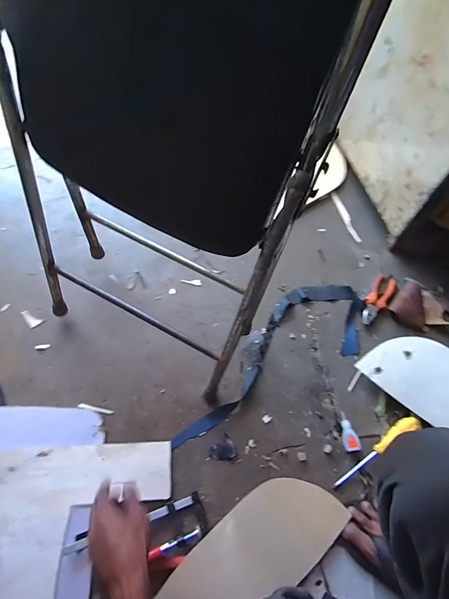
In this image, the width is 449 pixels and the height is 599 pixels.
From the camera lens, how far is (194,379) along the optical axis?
738 mm

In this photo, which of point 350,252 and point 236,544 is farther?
point 350,252

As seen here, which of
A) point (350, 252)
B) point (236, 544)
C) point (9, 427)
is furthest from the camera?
point (350, 252)

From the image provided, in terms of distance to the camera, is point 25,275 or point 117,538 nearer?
point 117,538

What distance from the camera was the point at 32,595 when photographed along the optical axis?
0.565m

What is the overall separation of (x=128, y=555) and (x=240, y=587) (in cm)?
26.4

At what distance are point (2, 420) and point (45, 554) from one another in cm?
26.3

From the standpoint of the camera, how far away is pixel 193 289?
0.828 metres

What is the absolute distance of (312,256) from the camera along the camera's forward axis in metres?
0.879

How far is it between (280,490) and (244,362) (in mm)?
267

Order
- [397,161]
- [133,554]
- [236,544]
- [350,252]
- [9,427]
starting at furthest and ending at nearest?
[350,252] > [397,161] > [9,427] > [236,544] > [133,554]

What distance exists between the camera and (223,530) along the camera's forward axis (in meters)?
0.601

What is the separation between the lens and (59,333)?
2.529 ft

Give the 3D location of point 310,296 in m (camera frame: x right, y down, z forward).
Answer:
(0.219, -0.008, 0.820)

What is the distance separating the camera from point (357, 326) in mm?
800

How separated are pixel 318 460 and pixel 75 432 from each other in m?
0.511

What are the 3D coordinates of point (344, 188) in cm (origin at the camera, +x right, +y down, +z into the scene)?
(35.6, -32.9, 95.8)

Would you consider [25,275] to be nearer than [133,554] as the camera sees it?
No

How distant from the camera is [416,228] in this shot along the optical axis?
0.897m

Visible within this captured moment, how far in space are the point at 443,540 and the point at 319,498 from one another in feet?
1.192

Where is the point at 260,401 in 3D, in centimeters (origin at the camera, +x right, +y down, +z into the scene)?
(8.0, 22.8, 72.3)

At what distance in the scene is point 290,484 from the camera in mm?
631

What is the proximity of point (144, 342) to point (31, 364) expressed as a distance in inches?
10.01
